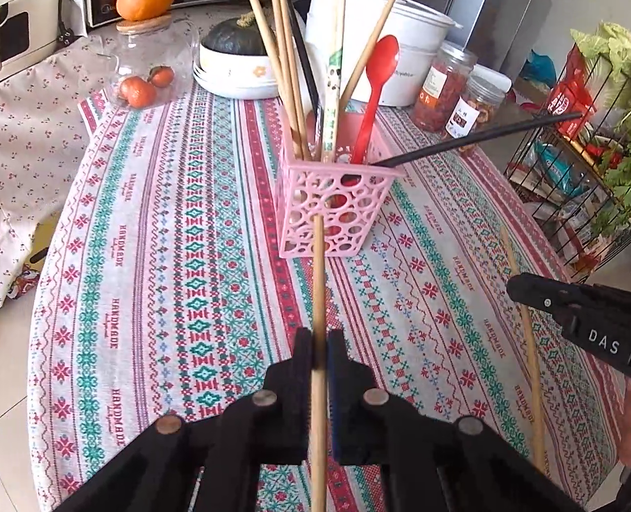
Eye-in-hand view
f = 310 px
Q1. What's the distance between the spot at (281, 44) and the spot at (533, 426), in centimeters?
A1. 35.0 centimeters or so.

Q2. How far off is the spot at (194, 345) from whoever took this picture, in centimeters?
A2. Its depth is about 19.4 centimeters.

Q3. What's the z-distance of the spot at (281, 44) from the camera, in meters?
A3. Roughly 0.158 meters.

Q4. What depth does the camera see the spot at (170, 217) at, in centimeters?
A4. Its depth is about 24.9 centimeters.

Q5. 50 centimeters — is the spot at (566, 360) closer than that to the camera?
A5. yep

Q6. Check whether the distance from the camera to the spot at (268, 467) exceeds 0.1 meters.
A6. yep

